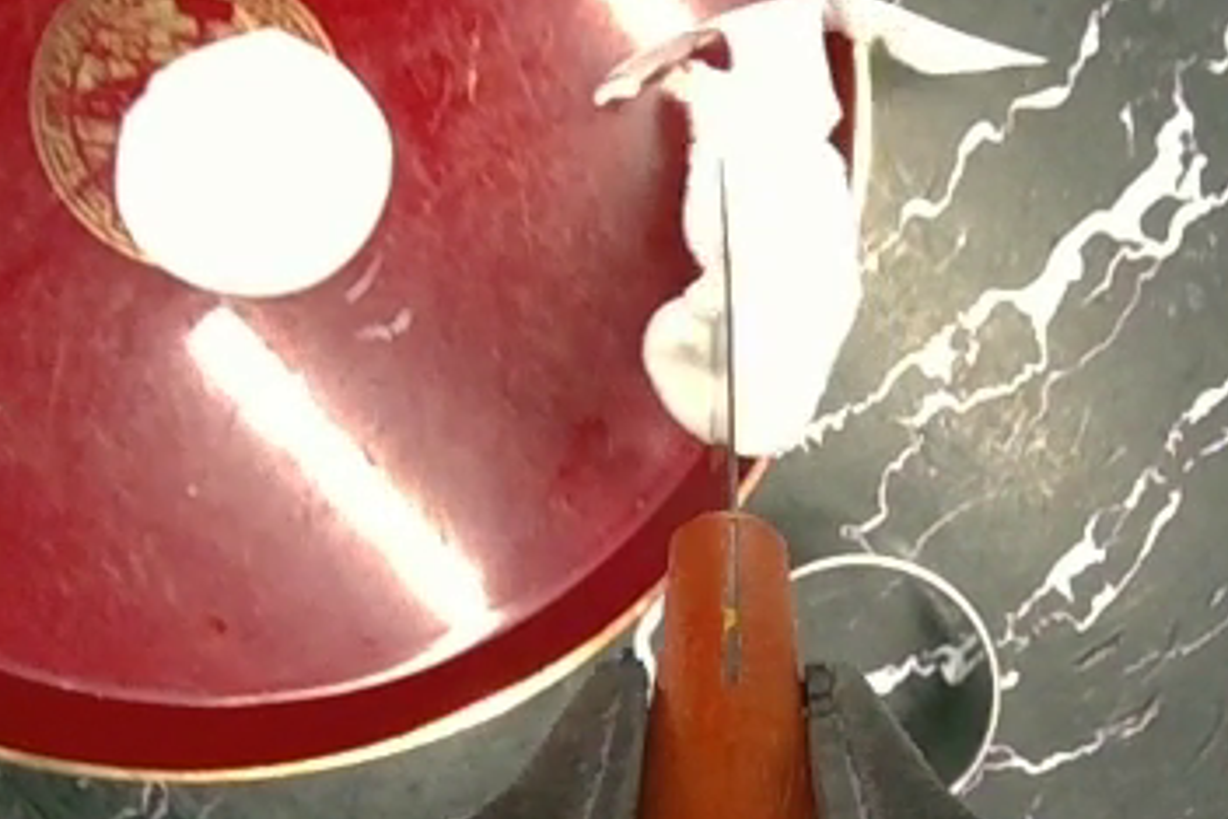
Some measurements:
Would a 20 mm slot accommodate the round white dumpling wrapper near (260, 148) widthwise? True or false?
false
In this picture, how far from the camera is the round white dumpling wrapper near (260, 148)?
34.2 cm
